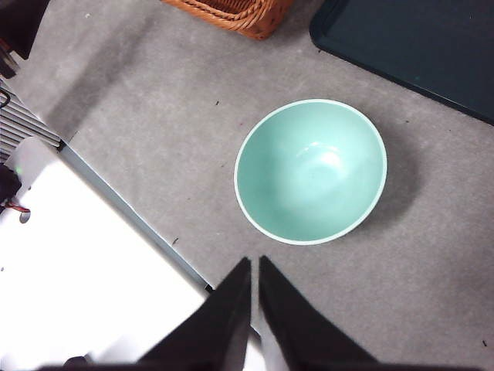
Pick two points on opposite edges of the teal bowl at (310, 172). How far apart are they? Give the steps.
True size ≈ 11.4 cm
Edge pixels: (234, 172), (387, 172)
Apparent size = 387 - 234 = 153 px
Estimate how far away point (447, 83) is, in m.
0.30
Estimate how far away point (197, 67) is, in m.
0.42
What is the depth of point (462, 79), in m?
0.30
